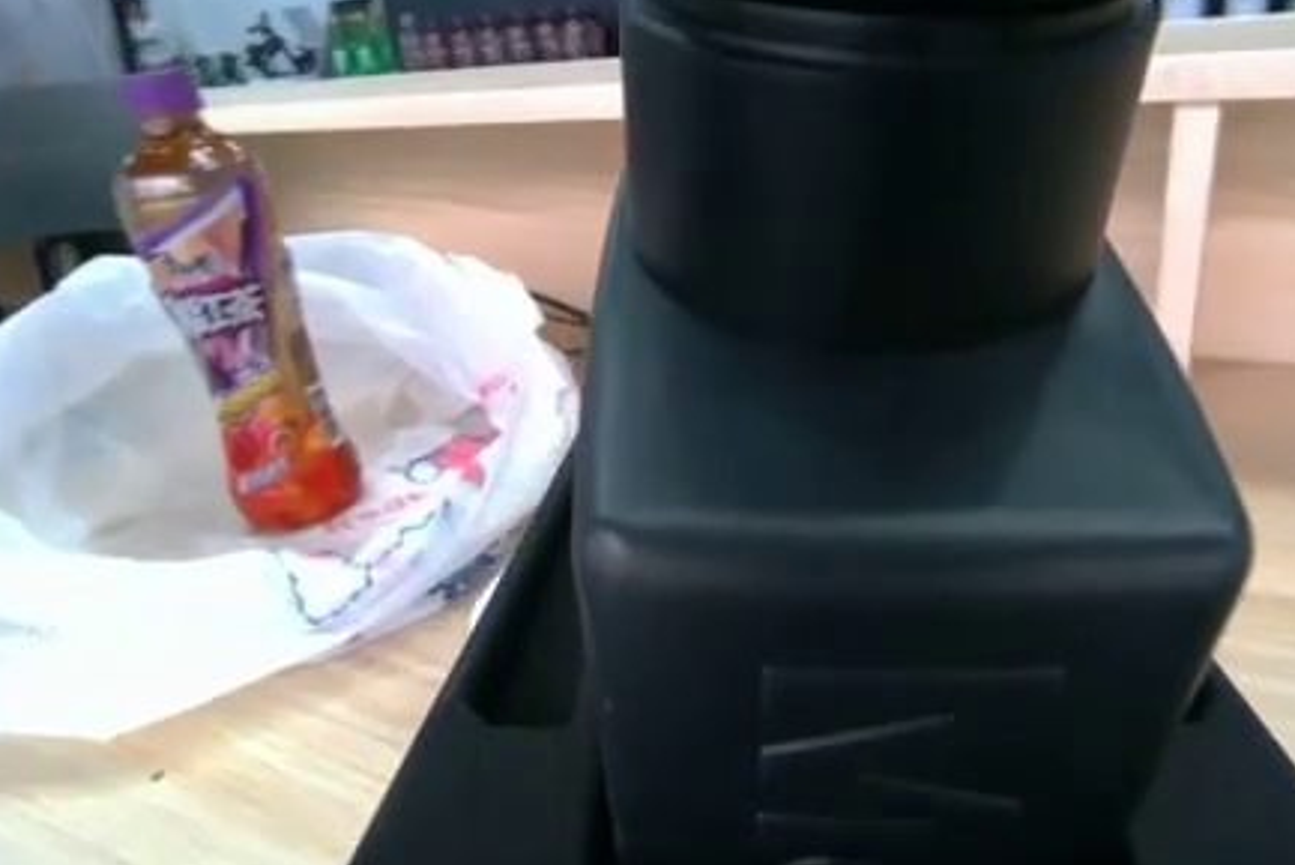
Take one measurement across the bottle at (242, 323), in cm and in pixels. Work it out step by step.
Actual size: about 21.9 cm
Edges: (144, 77), (321, 522)
Apparent size = sqrt((321 - 144)^2 + (522 - 77)^2) = 479 px
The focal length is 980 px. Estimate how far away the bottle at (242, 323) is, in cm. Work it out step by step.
Depth = focal length * actual size / apparent size = 980 * 21.9 / 479 = 44.8 cm
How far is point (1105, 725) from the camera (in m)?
0.060
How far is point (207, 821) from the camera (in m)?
0.325
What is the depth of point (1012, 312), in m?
0.063
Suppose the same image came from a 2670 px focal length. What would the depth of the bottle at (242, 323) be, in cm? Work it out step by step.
Depth = focal length * actual size / apparent size = 2670 * 21.9 / 479 = 122.1 cm
